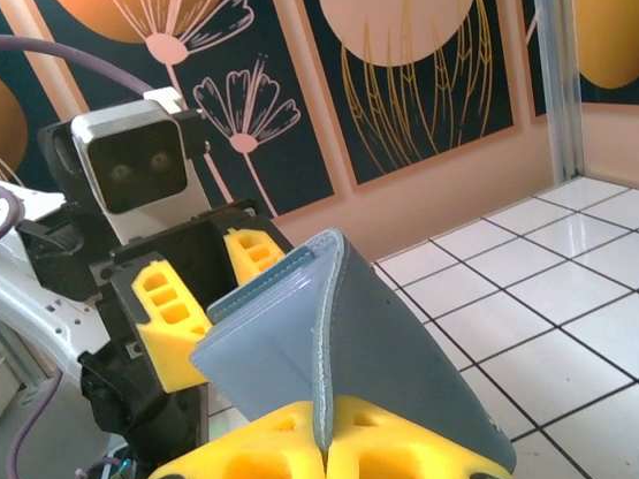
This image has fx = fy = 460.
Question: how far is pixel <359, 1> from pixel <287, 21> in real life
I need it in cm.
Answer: Approx. 11.7 cm

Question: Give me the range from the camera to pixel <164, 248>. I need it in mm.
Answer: Approx. 230 mm

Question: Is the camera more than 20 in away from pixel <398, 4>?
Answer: Yes

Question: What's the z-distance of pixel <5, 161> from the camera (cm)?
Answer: Approx. 65.3 cm

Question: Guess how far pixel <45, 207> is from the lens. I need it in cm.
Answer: Approx. 36.9 cm

